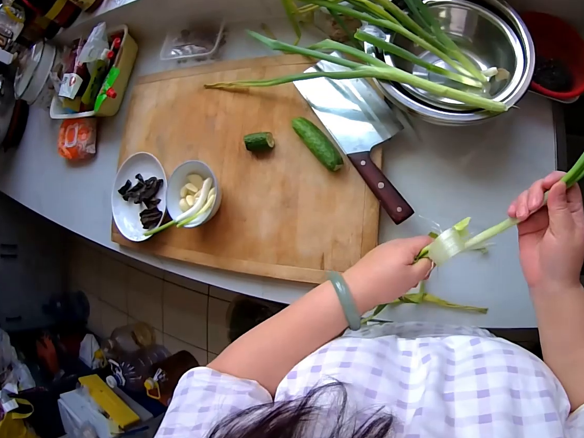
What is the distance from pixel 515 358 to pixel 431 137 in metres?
0.367

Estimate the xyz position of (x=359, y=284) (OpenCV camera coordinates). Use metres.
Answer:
(0.071, 0.072, 0.338)

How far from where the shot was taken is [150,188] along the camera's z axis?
1.980 ft

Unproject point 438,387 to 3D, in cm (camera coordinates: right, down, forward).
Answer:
(11.5, 15.0, 22.8)

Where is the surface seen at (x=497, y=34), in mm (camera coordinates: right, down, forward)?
(310, -285, 360)

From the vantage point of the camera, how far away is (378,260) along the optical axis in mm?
345

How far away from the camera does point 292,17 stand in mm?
469

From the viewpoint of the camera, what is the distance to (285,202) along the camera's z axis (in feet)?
1.717

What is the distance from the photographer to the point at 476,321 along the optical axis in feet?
1.430

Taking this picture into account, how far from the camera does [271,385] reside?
1.033 feet

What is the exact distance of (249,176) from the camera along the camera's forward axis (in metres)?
0.552

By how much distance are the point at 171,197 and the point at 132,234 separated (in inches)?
5.74

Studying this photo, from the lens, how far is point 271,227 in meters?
0.532

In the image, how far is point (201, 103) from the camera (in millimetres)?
595

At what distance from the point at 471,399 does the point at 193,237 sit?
20.02 inches

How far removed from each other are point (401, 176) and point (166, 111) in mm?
498

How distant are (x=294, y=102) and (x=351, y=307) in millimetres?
351
